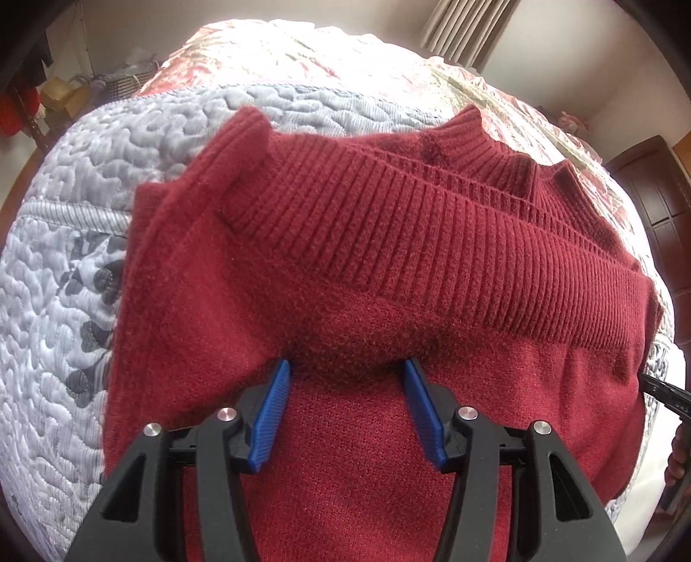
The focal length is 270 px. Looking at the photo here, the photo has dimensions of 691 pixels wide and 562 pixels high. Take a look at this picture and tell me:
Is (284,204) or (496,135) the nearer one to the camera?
(284,204)

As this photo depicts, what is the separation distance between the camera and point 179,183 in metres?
0.090

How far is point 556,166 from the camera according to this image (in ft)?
0.495

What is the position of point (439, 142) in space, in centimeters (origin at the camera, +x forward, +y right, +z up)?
(13.4, 5.7, 9.2)

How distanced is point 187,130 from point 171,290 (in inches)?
5.03

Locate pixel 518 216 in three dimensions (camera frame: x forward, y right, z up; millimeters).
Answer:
(131, 105, 47)

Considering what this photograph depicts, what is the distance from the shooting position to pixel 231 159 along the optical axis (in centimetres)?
10.2

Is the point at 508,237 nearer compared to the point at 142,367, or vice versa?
the point at 142,367

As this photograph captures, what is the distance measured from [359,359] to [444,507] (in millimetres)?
86

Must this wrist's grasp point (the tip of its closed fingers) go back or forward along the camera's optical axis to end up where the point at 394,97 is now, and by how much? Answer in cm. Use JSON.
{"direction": "forward", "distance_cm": 39.6}

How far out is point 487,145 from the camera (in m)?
0.139

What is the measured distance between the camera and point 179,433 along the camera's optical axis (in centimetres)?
6.5

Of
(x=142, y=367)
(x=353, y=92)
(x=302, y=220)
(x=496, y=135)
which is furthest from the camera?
(x=496, y=135)

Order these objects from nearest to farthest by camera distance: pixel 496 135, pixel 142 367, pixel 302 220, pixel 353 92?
pixel 142 367 < pixel 302 220 < pixel 353 92 < pixel 496 135

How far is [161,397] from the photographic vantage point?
83mm

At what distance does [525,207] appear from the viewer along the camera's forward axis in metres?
0.133

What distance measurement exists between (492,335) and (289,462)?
0.113 meters

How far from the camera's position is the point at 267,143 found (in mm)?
117

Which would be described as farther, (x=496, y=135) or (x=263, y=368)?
(x=496, y=135)

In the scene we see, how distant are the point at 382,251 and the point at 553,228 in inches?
5.01

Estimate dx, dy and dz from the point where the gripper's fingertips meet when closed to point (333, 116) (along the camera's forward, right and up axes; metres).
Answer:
(0.021, -0.008, 0.155)

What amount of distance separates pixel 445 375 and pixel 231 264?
111mm

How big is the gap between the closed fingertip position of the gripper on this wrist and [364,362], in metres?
0.023

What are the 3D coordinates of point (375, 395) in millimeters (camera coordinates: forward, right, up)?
(110, 13, -45)

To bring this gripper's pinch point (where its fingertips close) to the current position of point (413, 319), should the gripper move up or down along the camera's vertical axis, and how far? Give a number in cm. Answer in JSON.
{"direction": "up", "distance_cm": 2.4}

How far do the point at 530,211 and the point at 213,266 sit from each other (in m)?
0.182

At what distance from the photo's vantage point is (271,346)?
10.9cm
